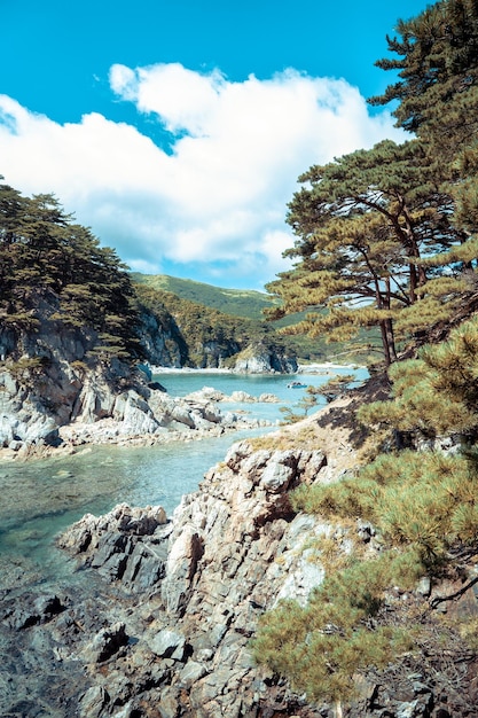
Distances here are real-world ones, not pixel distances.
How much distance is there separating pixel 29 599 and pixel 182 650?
243 inches

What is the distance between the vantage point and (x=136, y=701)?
31.3 feet

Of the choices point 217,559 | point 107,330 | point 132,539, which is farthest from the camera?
point 107,330

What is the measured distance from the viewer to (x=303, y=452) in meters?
13.9

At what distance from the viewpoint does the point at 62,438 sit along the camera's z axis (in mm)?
35969

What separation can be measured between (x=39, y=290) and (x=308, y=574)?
1747 inches

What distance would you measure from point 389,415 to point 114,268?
54755 millimetres

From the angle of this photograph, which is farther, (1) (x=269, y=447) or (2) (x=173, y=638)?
(1) (x=269, y=447)

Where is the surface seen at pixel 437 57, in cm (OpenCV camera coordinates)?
(586, -889, 1194)

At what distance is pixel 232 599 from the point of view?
12008 mm

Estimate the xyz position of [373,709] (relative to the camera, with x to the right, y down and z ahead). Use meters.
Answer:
(2.32, 6.05, 6.98)

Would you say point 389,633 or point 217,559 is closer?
point 389,633

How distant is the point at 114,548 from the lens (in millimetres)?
16344

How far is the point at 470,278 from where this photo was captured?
7.21m

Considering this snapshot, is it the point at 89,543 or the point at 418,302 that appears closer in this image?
the point at 418,302

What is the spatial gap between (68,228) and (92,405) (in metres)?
24.4

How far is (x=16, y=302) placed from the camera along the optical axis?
41844 millimetres

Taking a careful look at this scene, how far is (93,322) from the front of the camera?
4781 cm

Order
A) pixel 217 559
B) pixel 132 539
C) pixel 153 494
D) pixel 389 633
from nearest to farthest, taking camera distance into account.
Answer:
1. pixel 389 633
2. pixel 217 559
3. pixel 132 539
4. pixel 153 494

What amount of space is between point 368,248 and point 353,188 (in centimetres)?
235

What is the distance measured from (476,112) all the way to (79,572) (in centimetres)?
1878

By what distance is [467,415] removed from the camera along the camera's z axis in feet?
14.8

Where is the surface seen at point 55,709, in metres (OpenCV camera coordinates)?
(-4.36, 8.32, 9.60)
